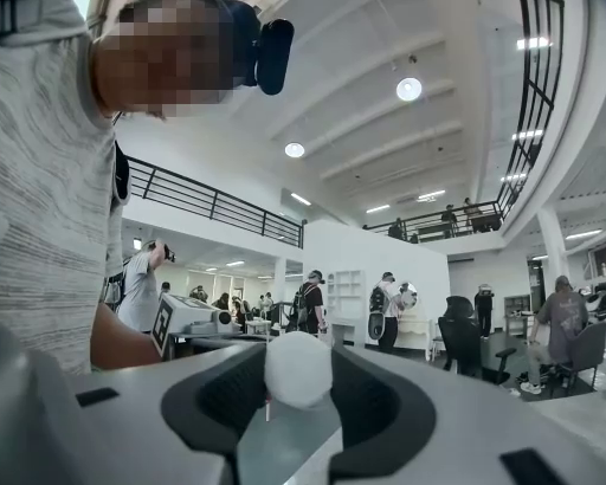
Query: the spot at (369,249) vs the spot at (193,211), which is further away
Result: spot at (369,249)
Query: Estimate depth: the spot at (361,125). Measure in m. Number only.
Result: 4.45
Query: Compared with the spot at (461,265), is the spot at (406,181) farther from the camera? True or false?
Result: True
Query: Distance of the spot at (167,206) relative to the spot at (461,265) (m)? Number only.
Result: 6.93
